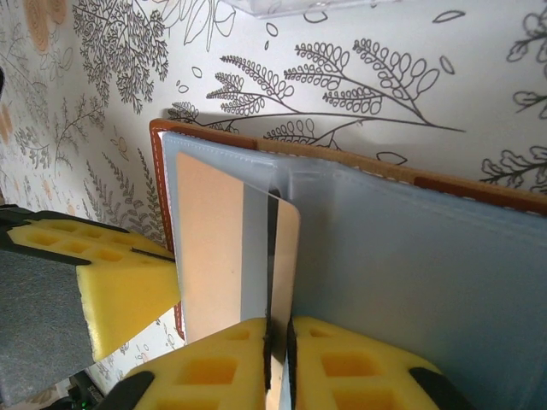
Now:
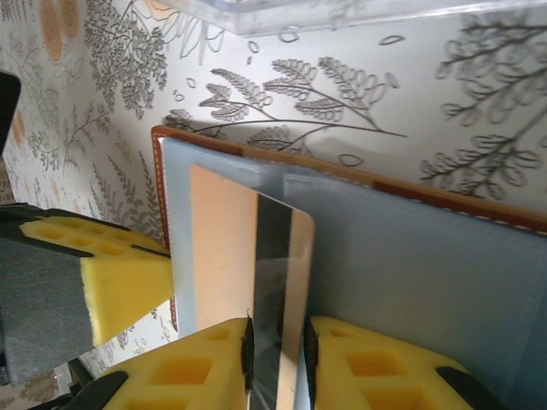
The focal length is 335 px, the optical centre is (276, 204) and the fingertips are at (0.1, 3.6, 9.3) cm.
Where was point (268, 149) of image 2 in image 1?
[287, 143]
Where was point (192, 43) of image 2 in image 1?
[198, 27]
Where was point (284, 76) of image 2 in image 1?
[309, 62]
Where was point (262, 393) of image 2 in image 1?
out of view
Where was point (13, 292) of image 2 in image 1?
[2, 306]
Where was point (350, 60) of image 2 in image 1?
[393, 42]
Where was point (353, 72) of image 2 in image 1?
[396, 56]
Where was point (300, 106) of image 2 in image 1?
[328, 97]
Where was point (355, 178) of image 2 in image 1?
[390, 174]
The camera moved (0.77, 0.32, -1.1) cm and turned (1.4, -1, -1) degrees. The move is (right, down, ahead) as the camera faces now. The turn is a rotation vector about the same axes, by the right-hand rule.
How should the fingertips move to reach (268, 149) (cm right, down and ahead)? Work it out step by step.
Same point in image 1: (287, 143)
Lens distortion: small
Corrected for the turn = (287, 143) rotated by (-1.4, 1, 1) degrees = (294, 152)
Parallax in x = 294 - 268 = 26 px
Pixels from centre = 294 - 276 = 18 px
Depth = (focal length * move right - pixels from centre * move ahead) / parallax = (335 * 0.77 - 18 * (-1.1)) / 26 = (257.95 - (-19.8)) / 26 = 277.75 / 26 = 10.7 cm
Right of the camera = (x - centre x) * depth / focal length = (268 - 276) * 10.7 / 335 = -0.3 cm
Down from the camera = (y - centre y) * depth / focal length = (149 - 204) * 10.7 / 335 = -1.8 cm
From the fingertips = (right, down, depth) - fingertips = (-0.3, -1.8, 10.7) - (0.1, 3.6, 9.3) = (-0.4, -5.4, 1.4) cm
Would the fingertips close on that exact spot? no
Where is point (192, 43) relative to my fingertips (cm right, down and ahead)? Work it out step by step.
Same point in image 1: (198, 27)
Lens distortion: small
Corrected for the turn = (198, 27) rotated by (-1.4, 1, 1) degrees = (208, 37)
Parallax in x = 208 - 192 = 16 px
Pixels from centre = 208 - 276 = -68 px
Depth = (focal length * move right - pixels from centre * move ahead) / parallax = (335 * 0.77 - (-68) * (-1.1)) / 16 = (257.95 - 74.8) / 16 = 183.15 / 16 = 11.4 cm
Right of the camera = (x - centre x) * depth / focal length = (192 - 276) * 11.4 / 335 = -2.9 cm
Down from the camera = (y - centre y) * depth / focal length = (43 - 204) * 11.4 / 335 = -5.5 cm
From the fingertips = (right, down, depth) - fingertips = (-2.9, -5.5, 11.4) - (0.1, 3.6, 9.3) = (-3.0, -9.1, 2.1) cm
Would the fingertips close on that exact spot? no
